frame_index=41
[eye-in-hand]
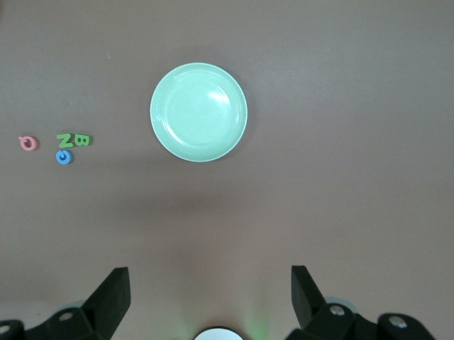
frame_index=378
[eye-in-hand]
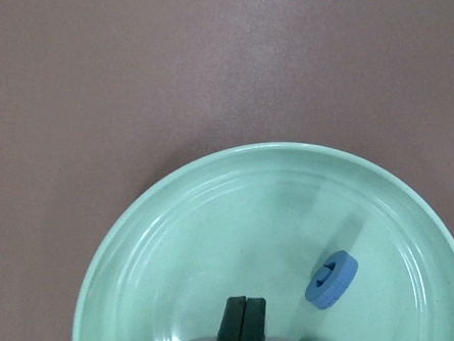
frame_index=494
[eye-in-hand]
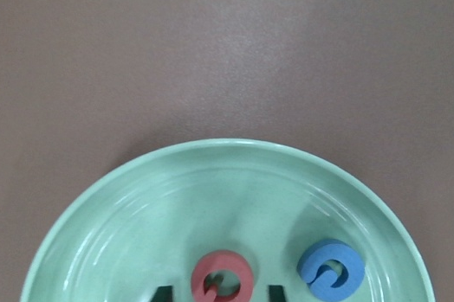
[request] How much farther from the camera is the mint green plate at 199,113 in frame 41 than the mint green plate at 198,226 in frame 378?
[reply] 37 cm
